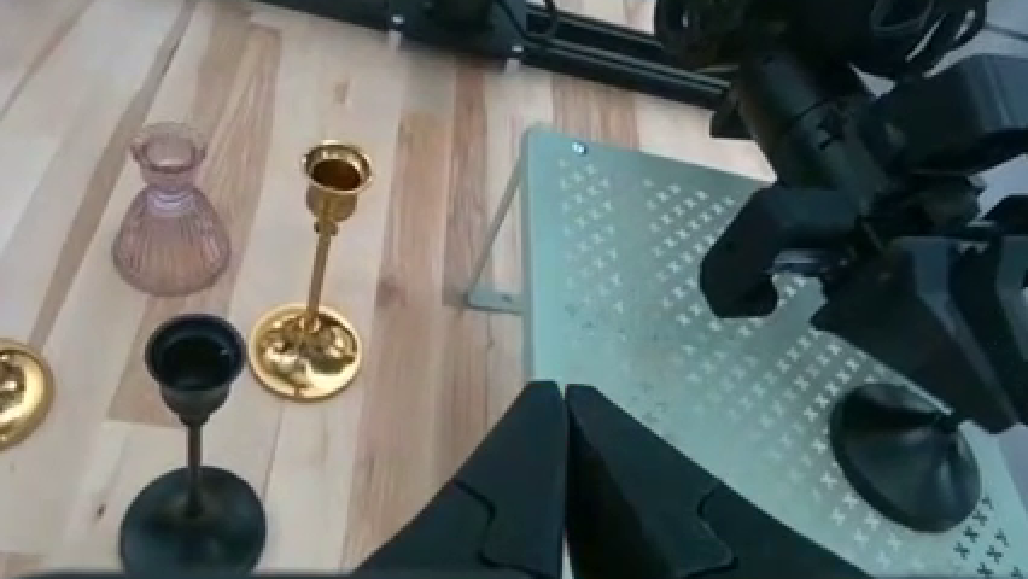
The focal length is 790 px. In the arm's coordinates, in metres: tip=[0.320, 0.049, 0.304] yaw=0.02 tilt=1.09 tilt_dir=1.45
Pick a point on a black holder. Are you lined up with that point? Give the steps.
Black holder: pixel (194, 522)
Where the gripper would land if lowered straight down: below the picture
Gap right in the picture ≈ -0.077 m
Gap up in the picture ≈ 0.104 m
Picture right, in the arm's axes = (cos(yaw), sin(yaw)) = (cos(0.02), sin(0.02)) = (1.000, 0.020)
Picture up, in the arm's axes = (-sin(yaw), cos(yaw)) = (-0.020, 1.000)
Move = gap right × picture right + gap up × picture up = -0.077 × (1.000, 0.020) + 0.104 × (-0.020, 1.000) = (-0.079, 0.102) m
Goal = tip + move = (0.320, 0.049) + (-0.079, 0.102) = (0.241, 0.151) m
Length of the move = √((-0.079)² + 0.102²) = 0.129 m
Lined up (within 0.02 m)? 0.129 ≥ 0.02, so no
